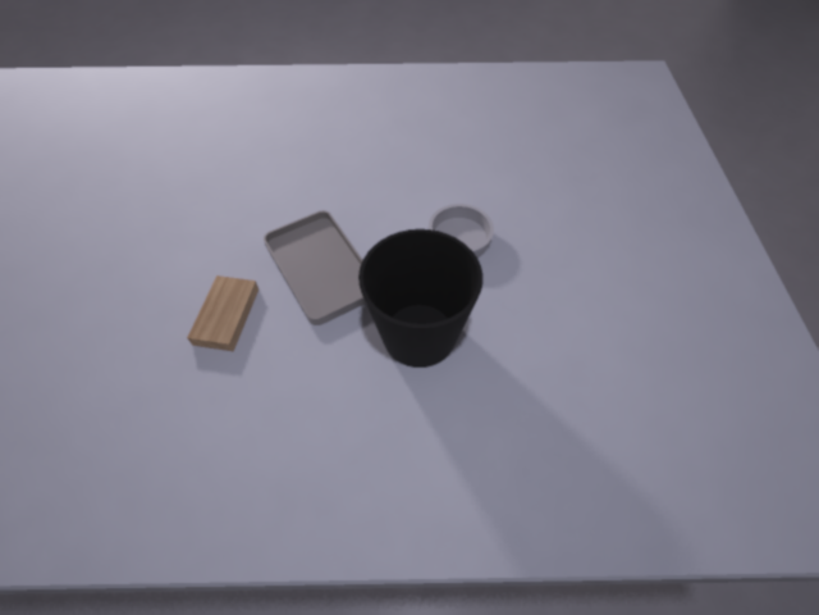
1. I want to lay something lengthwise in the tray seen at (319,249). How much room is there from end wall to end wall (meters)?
0.103 meters.
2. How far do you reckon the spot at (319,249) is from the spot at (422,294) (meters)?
0.110 meters.
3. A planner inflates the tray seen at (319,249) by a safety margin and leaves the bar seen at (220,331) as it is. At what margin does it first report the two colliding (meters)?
0.022 meters.
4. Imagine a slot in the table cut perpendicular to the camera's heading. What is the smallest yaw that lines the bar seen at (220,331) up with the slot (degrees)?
81 degrees.
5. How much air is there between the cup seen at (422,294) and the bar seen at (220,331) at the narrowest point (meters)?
0.108 meters.
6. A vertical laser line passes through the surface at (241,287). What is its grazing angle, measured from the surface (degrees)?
90 degrees.
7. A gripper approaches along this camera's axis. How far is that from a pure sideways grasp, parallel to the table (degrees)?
56 degrees.
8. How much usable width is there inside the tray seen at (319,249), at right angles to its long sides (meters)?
0.061 meters.
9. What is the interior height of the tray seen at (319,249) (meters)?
0.008 meters.
